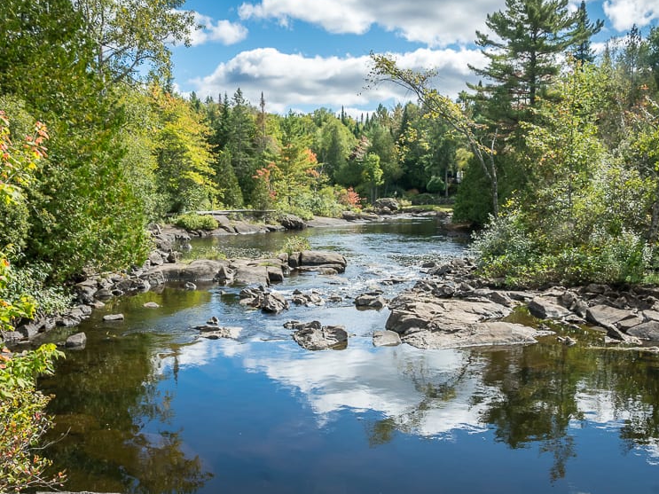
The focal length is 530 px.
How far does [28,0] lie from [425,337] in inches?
534

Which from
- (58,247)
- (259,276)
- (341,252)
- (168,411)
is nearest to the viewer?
(168,411)

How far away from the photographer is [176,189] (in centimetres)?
4598

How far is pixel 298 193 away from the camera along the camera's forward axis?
59549 millimetres

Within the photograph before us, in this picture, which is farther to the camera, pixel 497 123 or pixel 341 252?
pixel 497 123

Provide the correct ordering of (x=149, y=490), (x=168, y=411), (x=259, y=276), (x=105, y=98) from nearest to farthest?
1. (x=149, y=490)
2. (x=168, y=411)
3. (x=105, y=98)
4. (x=259, y=276)

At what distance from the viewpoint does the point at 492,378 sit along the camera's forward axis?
393 inches

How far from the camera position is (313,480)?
6.70 meters

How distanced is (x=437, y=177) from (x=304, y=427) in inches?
2817

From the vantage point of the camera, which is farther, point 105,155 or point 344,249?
point 344,249

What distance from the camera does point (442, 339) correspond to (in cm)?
1241

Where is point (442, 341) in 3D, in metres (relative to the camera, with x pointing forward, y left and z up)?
(12.28, -2.59, -2.18)

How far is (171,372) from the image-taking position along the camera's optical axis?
423 inches

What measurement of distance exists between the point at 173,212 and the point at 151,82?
67.1 ft

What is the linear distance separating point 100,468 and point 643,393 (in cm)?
863

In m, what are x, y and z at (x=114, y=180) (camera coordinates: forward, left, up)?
(16.25, 6.53, 2.02)

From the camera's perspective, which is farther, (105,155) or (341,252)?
(341,252)

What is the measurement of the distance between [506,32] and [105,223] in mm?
33536

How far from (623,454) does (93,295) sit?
1547 cm

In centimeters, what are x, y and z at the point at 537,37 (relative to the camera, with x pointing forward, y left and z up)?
(3860, -1504, 1510)

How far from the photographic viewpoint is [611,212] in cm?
1775

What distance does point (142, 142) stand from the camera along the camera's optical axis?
3264 cm

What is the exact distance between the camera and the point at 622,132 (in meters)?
25.8
